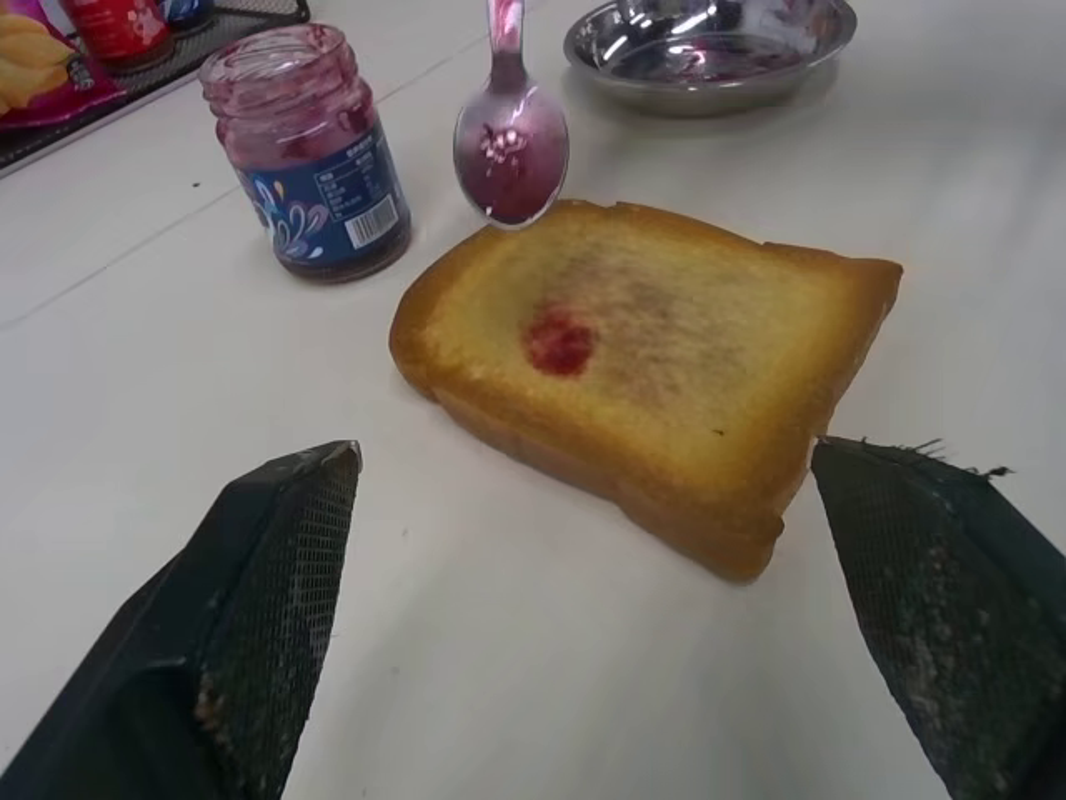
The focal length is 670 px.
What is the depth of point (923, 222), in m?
0.243
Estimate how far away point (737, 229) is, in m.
0.256
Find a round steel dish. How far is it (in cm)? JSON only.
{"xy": [713, 44], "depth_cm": 35.7}
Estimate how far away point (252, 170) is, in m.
0.231
